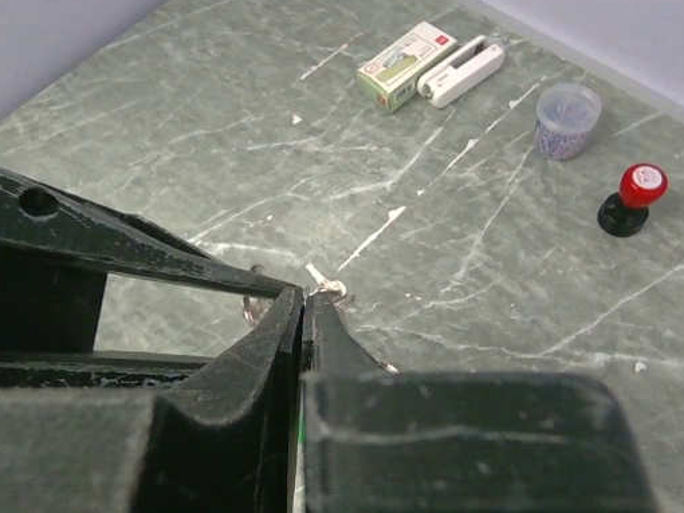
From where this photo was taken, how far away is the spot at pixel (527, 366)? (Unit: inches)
18.8 inches
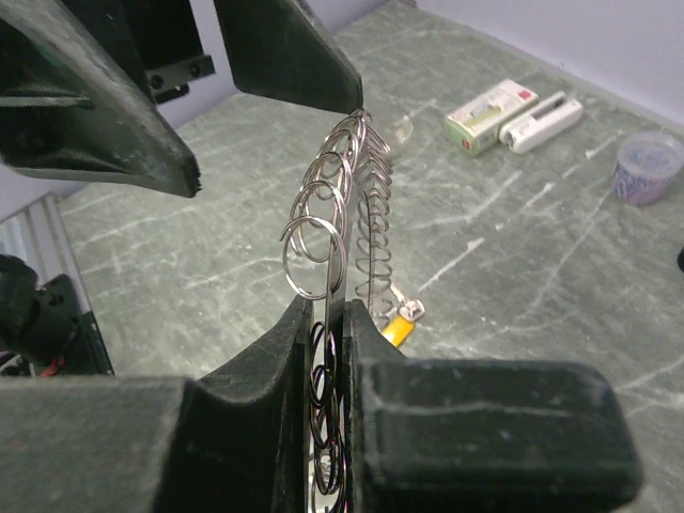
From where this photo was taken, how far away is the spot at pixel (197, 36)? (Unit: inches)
7.5 inches
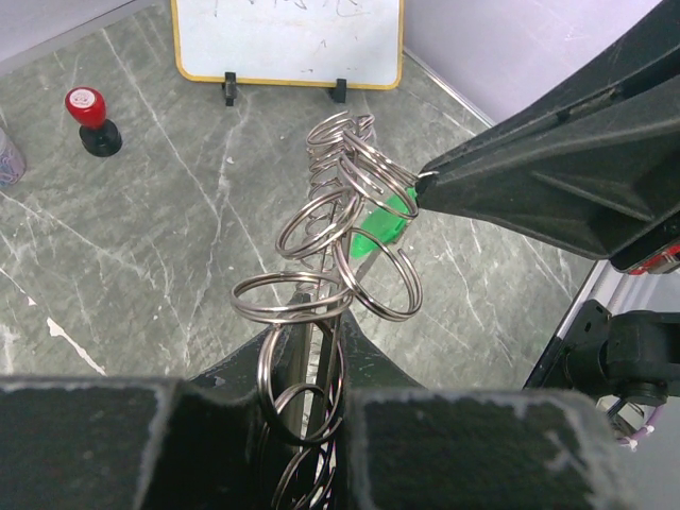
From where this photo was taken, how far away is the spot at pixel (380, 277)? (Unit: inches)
19.9 inches
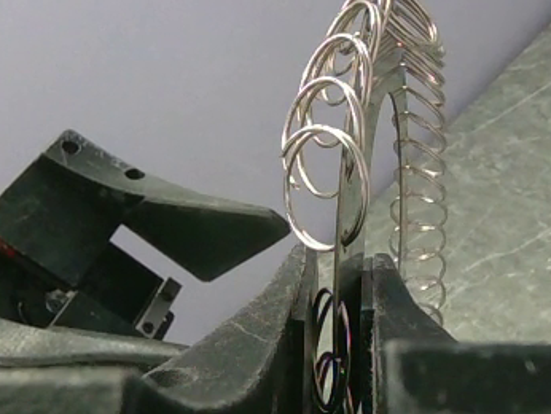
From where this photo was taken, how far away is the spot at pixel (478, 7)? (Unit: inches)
33.4 inches
